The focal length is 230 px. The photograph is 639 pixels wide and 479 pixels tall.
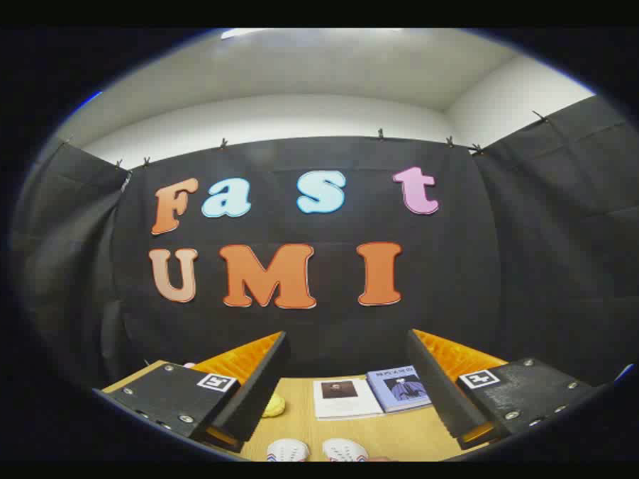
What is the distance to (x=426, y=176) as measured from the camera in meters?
0.762

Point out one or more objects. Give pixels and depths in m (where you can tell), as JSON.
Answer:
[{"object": "wooden table", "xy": [398, 436]}, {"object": "black cloth wall", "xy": [526, 238], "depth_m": 0.555}]

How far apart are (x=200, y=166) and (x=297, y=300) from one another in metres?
0.620

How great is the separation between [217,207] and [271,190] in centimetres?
20.7

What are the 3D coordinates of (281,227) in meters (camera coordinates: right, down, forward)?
(-0.120, -0.040, 0.725)

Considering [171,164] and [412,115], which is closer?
[171,164]

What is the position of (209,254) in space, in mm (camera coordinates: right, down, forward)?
(-380, 50, 703)

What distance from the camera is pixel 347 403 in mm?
433

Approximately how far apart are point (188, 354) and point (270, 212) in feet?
2.036

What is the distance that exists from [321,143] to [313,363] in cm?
77.3

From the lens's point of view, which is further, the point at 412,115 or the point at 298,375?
the point at 412,115

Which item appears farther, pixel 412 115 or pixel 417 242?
pixel 412 115

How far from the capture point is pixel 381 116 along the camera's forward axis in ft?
4.472

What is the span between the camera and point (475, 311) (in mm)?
662

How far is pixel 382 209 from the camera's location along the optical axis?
0.741 meters

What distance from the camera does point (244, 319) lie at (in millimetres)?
677

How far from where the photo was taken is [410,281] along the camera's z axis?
2.316 ft

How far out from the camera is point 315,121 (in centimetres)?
131.2
